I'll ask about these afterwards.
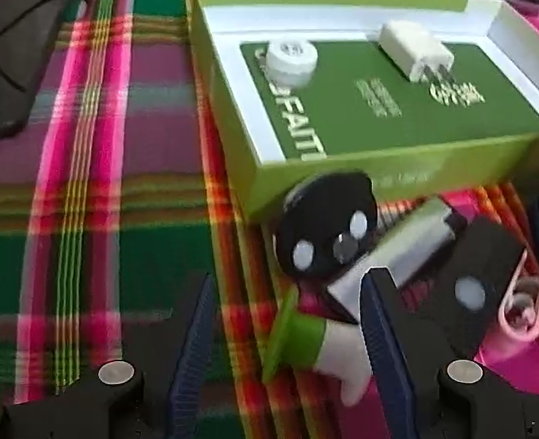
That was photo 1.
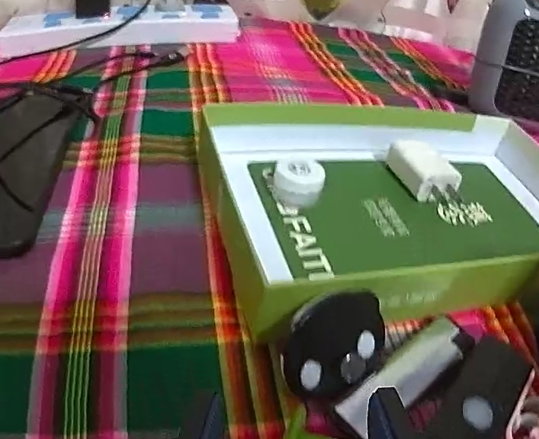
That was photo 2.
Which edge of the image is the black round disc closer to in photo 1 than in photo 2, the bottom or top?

top

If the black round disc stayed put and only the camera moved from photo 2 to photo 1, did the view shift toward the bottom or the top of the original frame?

the bottom

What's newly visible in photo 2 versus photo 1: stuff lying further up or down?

up

